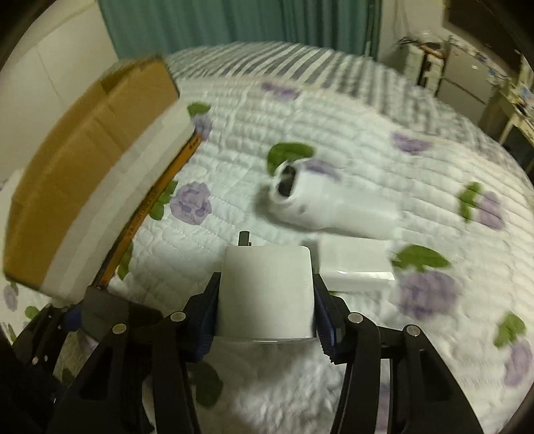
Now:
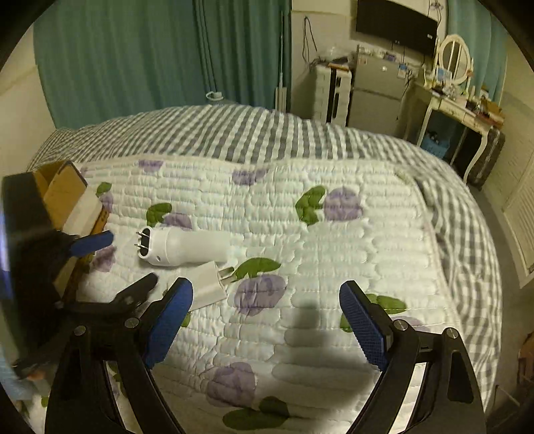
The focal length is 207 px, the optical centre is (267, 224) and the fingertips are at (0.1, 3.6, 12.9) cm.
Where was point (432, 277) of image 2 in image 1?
out of view
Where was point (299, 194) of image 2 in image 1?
[461, 185]
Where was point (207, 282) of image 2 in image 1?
[373, 265]
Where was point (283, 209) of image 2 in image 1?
[446, 195]
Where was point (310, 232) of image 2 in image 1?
[468, 232]
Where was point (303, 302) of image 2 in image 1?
[477, 315]
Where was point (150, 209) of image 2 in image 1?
[276, 148]
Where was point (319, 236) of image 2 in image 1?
[476, 239]
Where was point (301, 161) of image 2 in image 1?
[459, 147]
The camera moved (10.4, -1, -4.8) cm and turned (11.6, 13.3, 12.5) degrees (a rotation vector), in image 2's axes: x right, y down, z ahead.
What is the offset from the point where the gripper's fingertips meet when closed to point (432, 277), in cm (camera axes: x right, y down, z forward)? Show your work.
Same point in image 1: out of view, so can't triangulate
Estimated depth ~ 12.3 cm
Right of the camera ~ 13.4 cm
Down from the camera ~ 4.3 cm
Offset = (right, down, depth) - fingertips = (13.4, 4.3, 12.3) - (0.1, 3.6, 12.9) = (13.3, 0.7, -0.6) cm
Would closing now pinch that exact spot? no
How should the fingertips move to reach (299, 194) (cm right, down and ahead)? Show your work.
Same point in image 1: (461, 185)
Lens distortion: too large to triangulate
Estimated depth ~ 21.8 cm
Right of the camera = (x - centre x) * depth / focal length = (299 - 267) * 21.8 / 207 = 3.4 cm
Down from the camera = (y - centre y) * depth / focal length = (194 - 224) * 21.8 / 207 = -3.2 cm
Offset = (right, down, depth) - fingertips = (3.4, -3.2, 21.8) - (0.1, 3.6, 12.9) = (3.3, -6.8, 8.9) cm
Would closing now pinch that exact spot? no
